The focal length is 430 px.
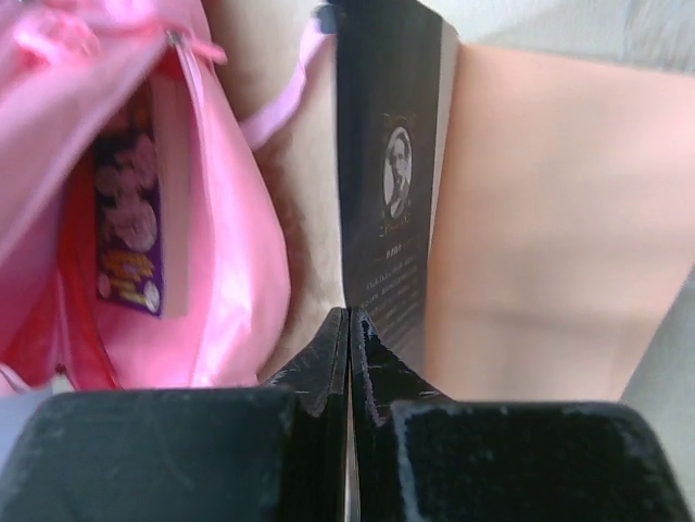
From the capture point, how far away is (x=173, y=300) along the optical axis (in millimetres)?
351

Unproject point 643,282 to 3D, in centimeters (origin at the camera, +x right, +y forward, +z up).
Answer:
(14.2, 20.9, -0.7)

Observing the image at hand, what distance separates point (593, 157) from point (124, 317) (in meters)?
0.40

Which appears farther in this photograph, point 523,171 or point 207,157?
point 207,157

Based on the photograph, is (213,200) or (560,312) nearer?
(560,312)

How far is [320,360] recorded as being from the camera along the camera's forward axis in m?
0.10

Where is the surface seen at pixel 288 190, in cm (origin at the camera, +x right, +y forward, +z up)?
(-5.5, 34.5, 6.2)

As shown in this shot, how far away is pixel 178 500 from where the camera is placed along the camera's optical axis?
0.095 ft

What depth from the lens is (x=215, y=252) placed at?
0.990 feet

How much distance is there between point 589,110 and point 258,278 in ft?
0.73

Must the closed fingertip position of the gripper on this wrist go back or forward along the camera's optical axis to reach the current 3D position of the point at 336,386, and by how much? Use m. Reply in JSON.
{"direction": "back", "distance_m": 0.067}

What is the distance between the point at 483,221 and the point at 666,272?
94mm

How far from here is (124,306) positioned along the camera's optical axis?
1.288 feet

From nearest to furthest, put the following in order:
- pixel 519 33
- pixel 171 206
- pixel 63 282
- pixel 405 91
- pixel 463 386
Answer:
pixel 405 91 → pixel 519 33 → pixel 463 386 → pixel 171 206 → pixel 63 282

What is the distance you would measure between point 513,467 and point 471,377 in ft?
0.82

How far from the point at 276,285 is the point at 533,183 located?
18.1 cm

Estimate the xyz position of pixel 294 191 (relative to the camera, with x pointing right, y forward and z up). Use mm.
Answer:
(-49, 341, 60)

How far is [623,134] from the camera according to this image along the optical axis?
0.21m

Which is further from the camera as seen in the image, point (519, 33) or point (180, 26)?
point (180, 26)

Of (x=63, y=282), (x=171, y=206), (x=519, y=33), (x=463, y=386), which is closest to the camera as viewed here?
(x=519, y=33)

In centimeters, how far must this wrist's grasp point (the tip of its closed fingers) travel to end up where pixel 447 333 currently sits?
14.0

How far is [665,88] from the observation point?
7.78 inches

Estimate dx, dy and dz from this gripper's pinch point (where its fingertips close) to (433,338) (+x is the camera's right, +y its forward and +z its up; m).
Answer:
(0.052, 0.130, -0.028)

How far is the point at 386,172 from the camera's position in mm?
172

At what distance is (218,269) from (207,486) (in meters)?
0.28

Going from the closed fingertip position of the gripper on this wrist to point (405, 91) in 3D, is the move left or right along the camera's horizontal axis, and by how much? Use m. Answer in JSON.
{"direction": "right", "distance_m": 0.023}

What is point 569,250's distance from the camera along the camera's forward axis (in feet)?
0.75
